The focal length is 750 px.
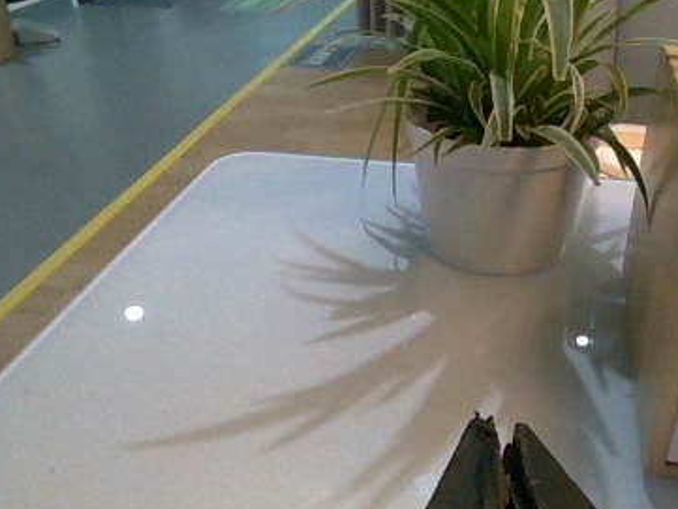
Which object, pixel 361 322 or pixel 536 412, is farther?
pixel 361 322

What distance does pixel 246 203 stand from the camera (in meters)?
0.819

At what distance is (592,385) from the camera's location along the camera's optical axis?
1.750 feet

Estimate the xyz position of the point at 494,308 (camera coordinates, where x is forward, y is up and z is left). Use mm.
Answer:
(626, -46, -133)

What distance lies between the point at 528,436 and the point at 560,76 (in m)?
0.361

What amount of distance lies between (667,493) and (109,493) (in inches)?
13.61

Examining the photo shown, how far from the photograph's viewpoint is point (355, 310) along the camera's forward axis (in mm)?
636

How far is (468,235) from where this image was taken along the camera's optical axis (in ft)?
2.141

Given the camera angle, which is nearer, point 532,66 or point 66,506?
point 66,506

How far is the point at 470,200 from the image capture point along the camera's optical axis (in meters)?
0.629

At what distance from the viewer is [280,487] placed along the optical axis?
1.545ft

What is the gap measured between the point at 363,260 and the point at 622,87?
278mm

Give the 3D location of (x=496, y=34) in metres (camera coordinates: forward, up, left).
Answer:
(0.562, 0.166, -0.119)

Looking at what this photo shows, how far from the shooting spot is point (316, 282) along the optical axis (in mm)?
677

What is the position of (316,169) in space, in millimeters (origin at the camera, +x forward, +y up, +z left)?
(885, 97, 24)

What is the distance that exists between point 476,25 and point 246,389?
327 millimetres

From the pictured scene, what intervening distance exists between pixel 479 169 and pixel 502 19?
118mm

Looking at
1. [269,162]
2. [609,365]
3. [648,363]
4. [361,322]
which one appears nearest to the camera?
[648,363]

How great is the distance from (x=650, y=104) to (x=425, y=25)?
0.191 m

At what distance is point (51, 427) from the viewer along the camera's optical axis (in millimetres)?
534

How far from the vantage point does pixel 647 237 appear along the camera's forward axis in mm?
534

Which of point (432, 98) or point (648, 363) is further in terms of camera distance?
point (432, 98)

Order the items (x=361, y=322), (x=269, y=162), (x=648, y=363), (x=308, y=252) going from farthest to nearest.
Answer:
(x=269, y=162) > (x=308, y=252) > (x=361, y=322) > (x=648, y=363)
